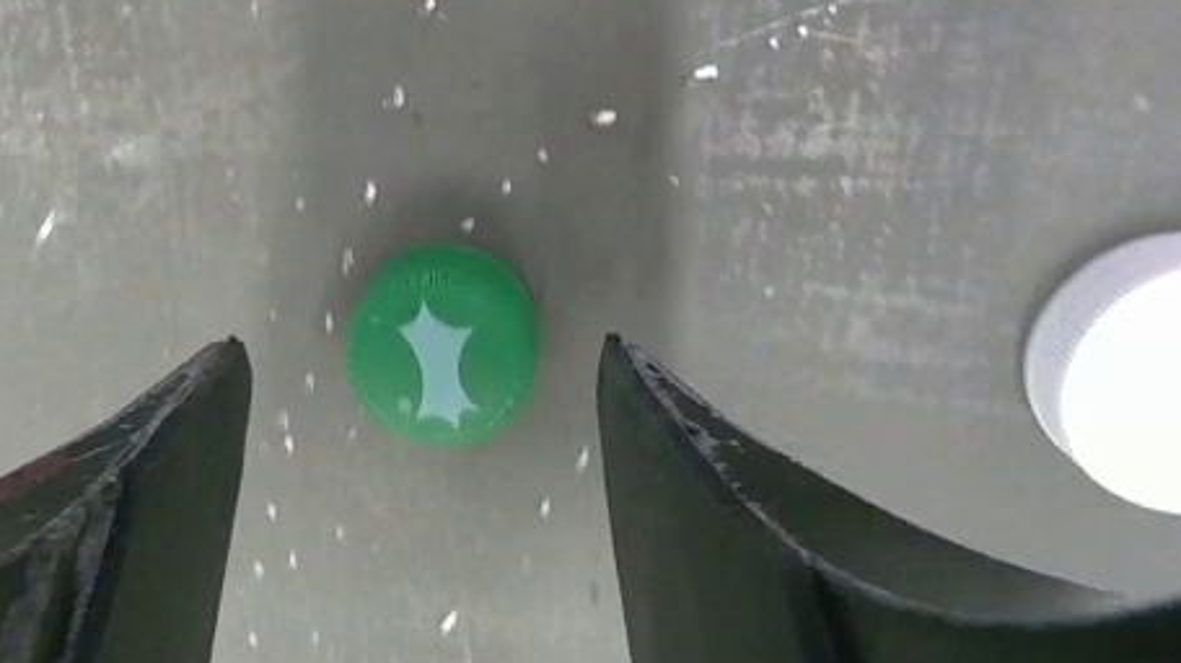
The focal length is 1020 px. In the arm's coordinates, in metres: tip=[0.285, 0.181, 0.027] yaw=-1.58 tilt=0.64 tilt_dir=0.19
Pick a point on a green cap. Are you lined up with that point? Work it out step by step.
Green cap: pixel (441, 340)
Going straight down, the gripper lands at: (427, 358)
Error right in the image ≈ 0.002 m
Error up in the image ≈ 0.003 m
Image right, in the arm's axes = (cos(yaw), sin(yaw)) = (cos(-1.58), sin(-1.58)) = (-0.009, -1.000)
Image up, in the arm's axes = (-sin(yaw), cos(yaw)) = (1.000, -0.009)
Move = error right · image right + error up · image up = 0.002 · (-0.009, -1.000) + 0.003 · (1.000, -0.009) = (0.003, -0.002) m
New position = tip + move = (0.285, 0.181) + (0.003, -0.002) = (0.288, 0.179) m
Distance to move = √(0.003² + (-0.002)²) = 0.004 m
Lined up (within 0.02 m)? 0.004 < 0.02, so yes
